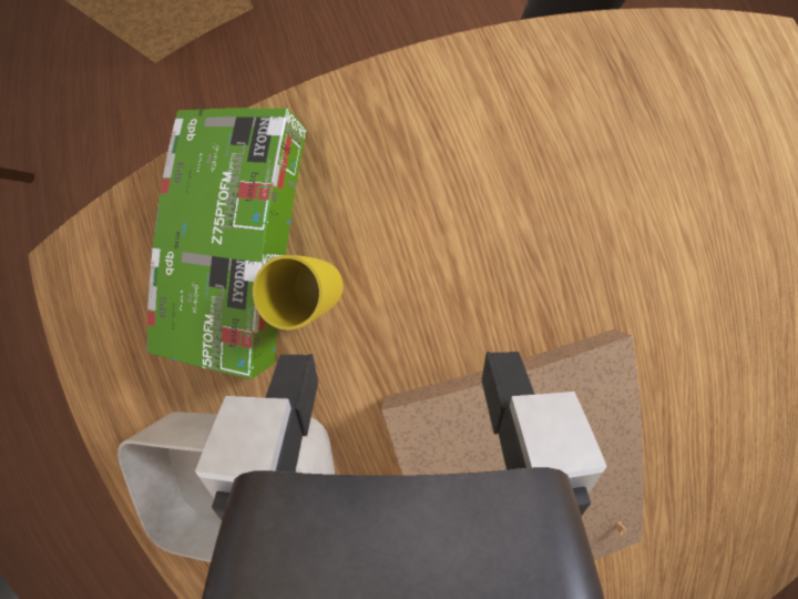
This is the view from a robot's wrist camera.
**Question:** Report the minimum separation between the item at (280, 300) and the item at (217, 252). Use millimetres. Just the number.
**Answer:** 7

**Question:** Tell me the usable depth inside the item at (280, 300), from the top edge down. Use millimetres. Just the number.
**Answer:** 63

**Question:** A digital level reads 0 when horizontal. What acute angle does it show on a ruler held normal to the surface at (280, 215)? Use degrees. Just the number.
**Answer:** 0

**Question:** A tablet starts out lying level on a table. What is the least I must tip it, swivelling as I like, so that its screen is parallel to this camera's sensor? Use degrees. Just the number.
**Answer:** 6

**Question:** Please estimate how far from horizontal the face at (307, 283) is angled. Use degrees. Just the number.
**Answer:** 0

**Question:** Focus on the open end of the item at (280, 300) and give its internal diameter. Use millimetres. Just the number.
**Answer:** 36

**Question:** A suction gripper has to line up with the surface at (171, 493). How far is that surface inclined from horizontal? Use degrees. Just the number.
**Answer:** 90

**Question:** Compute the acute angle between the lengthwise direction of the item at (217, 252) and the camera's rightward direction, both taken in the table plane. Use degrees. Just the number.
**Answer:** 82

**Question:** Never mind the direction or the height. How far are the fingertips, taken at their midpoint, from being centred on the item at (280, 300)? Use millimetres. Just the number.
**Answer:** 67

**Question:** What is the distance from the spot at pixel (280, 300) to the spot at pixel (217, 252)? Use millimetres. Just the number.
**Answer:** 51

